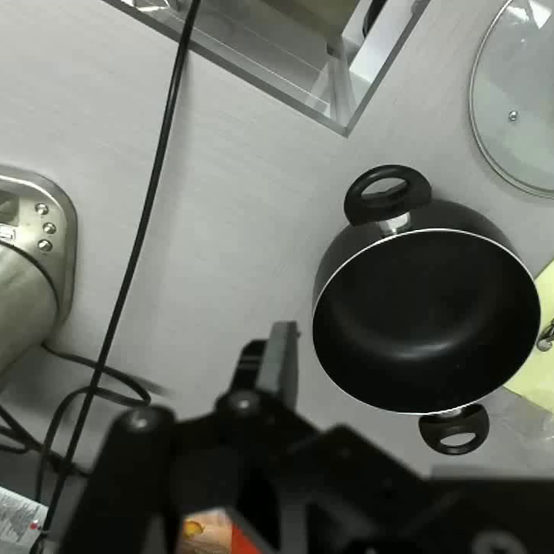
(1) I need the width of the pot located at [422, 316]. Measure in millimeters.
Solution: 256 mm
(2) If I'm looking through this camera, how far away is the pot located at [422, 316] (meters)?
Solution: 0.709 m
